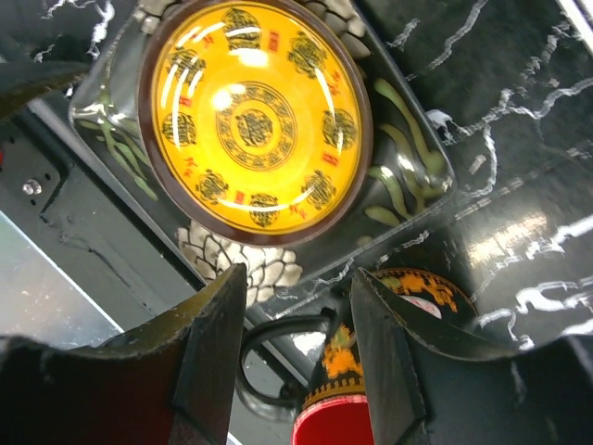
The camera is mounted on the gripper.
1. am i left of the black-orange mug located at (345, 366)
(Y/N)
Y.
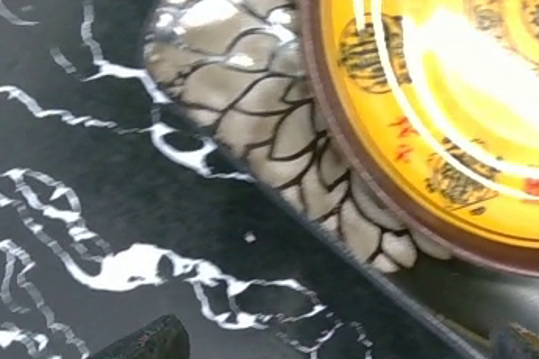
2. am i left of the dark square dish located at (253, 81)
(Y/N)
N.
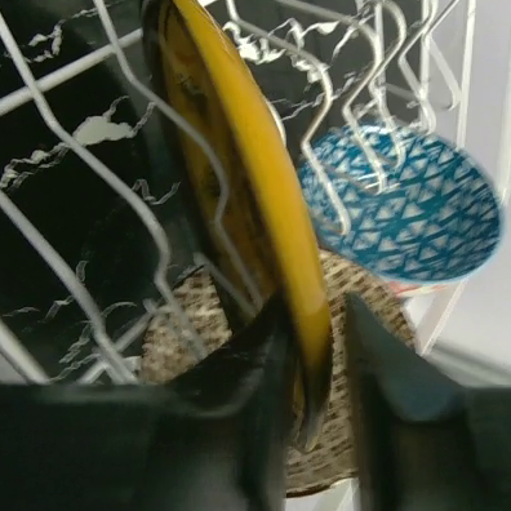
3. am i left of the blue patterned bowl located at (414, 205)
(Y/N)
Y.
